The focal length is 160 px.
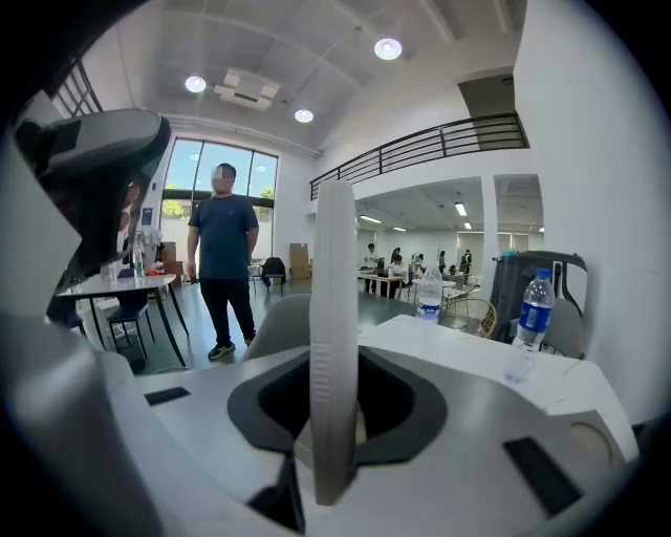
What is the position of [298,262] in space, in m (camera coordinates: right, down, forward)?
(-1.415, -0.206, 5.471)

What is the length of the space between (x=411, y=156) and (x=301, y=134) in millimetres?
4161

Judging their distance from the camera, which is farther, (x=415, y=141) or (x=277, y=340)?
(x=415, y=141)

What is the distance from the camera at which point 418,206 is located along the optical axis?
395.5cm

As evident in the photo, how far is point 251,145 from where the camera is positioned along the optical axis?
13.261 ft

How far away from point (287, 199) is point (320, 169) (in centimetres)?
164.1

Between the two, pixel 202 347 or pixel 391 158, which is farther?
pixel 391 158

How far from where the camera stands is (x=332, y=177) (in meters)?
4.621

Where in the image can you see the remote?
[332,315]

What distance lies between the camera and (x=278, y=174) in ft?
15.678

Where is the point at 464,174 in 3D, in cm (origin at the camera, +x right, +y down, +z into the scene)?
(215.5, -160.5, 204.7)

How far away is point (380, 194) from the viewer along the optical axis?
3.478 meters

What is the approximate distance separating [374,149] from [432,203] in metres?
2.029

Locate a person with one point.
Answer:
[223, 262]

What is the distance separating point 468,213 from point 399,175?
2.569 m

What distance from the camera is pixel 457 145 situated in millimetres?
2119

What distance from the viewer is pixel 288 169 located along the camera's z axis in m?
4.942

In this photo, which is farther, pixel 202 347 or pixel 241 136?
pixel 241 136

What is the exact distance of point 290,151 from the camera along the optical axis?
483.8cm
